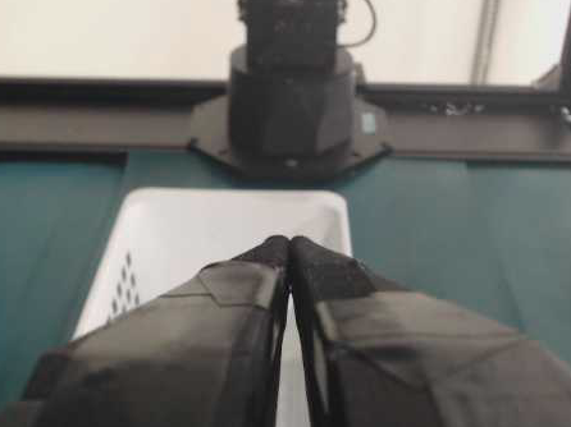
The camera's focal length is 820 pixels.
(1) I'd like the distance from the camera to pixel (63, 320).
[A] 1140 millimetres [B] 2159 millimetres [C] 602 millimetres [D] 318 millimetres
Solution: C
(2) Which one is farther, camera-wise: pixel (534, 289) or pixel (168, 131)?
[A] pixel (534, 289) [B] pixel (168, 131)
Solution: B
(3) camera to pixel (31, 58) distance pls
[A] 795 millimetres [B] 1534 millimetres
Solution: B
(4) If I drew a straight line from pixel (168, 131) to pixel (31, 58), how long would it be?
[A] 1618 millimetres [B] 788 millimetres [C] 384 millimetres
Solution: B
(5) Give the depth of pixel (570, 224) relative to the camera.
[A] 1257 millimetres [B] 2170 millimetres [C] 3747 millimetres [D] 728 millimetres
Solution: D
